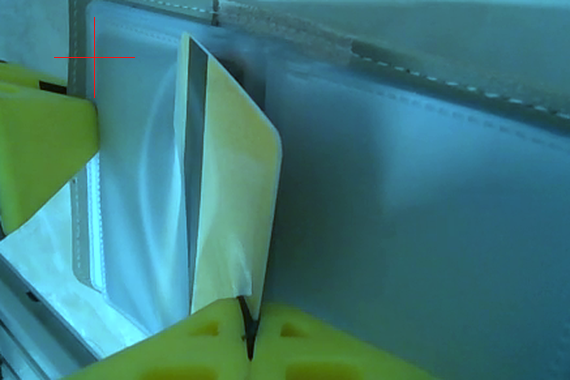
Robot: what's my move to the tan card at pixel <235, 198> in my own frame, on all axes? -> It's 0.3 cm left, 1.5 cm up and 2.1 cm forward.
